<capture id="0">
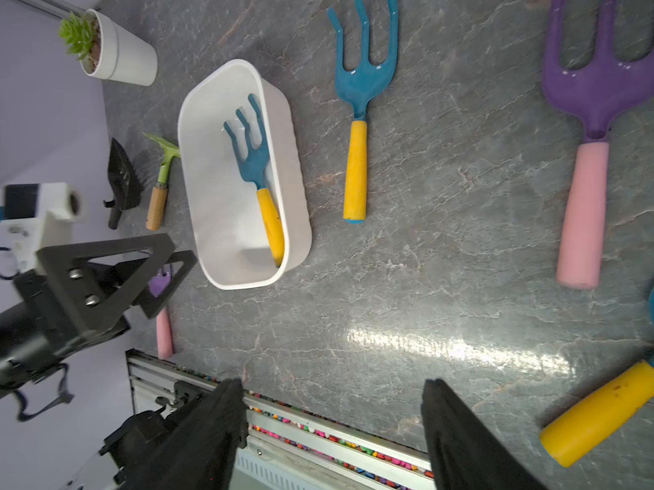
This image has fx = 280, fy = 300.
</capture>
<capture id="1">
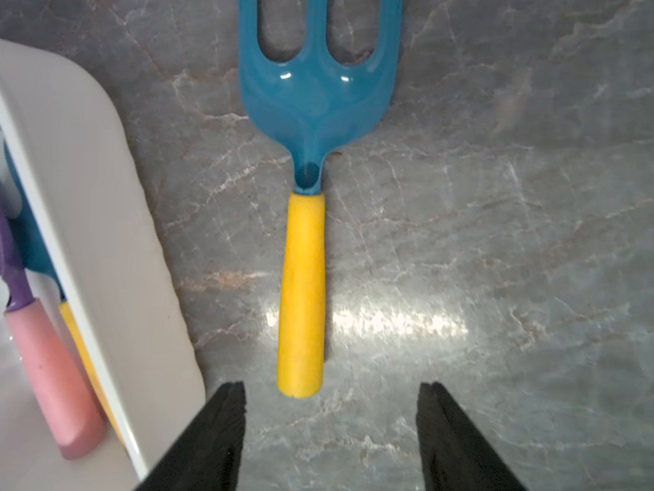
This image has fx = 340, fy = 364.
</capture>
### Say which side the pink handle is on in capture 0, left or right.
right

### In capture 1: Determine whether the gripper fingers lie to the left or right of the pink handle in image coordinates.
right

